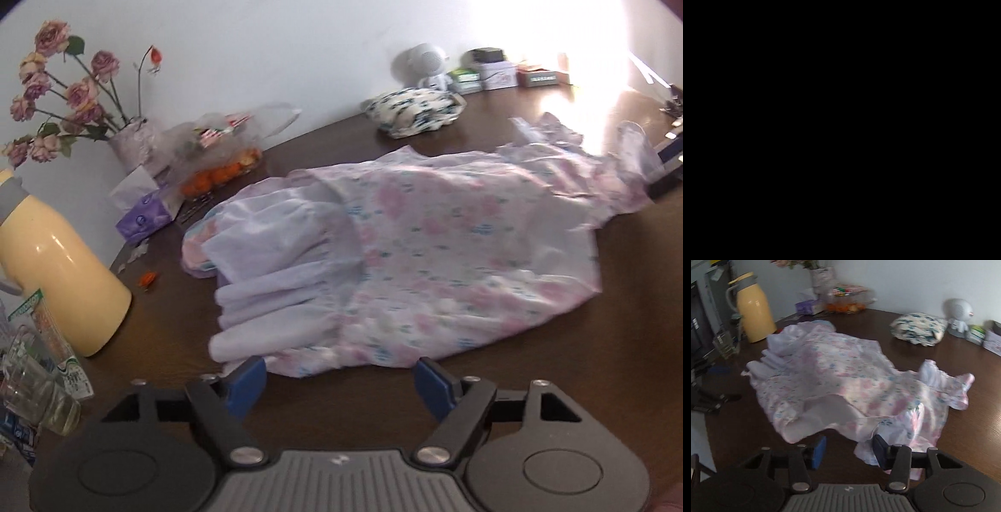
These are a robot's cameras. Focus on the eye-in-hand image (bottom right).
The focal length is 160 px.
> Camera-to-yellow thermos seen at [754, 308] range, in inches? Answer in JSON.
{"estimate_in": 21.7}
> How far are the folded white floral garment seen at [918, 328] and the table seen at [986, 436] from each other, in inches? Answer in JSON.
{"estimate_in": 12.4}
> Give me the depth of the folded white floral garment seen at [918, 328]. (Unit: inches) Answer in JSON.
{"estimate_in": 15.5}
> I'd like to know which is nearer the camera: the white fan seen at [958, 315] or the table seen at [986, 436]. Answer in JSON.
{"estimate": "table"}
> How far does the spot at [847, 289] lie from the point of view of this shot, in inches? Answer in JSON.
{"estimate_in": 24.0}
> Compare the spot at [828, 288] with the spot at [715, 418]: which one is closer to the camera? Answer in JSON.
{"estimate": "spot at [715, 418]"}
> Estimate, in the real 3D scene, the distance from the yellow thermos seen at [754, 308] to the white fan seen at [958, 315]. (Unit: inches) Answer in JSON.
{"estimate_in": 30.2}
